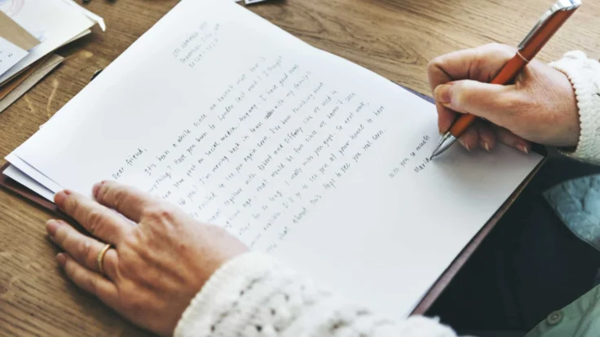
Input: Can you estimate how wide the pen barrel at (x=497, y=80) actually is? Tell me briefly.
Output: About 0.4 in, judging by the image.
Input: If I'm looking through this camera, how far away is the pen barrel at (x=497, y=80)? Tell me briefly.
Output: I'd estimate 18.0 in.
